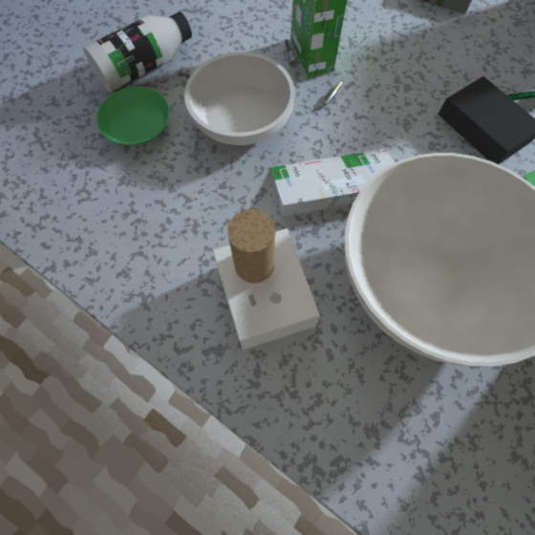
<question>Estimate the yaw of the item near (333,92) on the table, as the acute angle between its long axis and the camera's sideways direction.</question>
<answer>about 57 deg</answer>
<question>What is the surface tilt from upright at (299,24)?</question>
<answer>about 0 deg</answer>
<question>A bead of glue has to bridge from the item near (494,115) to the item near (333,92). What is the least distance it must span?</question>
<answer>about 0.117 m</answer>
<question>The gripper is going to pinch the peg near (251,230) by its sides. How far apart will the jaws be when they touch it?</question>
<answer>about 0.035 m</answer>
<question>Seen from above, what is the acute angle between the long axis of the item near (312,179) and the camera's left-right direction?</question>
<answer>about 11 deg</answer>
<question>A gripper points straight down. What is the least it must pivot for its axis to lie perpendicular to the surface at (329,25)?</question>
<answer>about 90 deg</answer>
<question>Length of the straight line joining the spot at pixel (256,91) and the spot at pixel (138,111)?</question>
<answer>about 0.140 m</answer>
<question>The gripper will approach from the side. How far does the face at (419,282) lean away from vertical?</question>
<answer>about 90 deg</answer>
